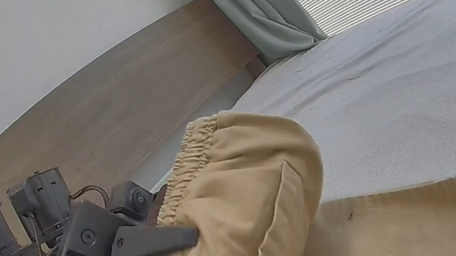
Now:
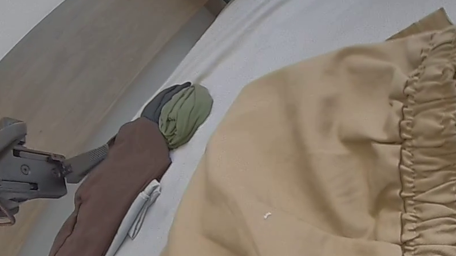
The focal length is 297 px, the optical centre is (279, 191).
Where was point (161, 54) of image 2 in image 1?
[199, 109]
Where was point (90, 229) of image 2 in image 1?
out of view
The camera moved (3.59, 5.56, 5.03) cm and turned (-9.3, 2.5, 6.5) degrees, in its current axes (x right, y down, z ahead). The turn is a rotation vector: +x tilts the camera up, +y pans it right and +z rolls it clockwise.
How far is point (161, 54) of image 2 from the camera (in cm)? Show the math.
In image 1: (199, 109)
Lens distortion: too large to triangulate
Estimated depth ≈ 103.1 cm
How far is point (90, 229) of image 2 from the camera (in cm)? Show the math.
In image 1: out of view, so can't triangulate
Estimated depth ≈ 42.2 cm
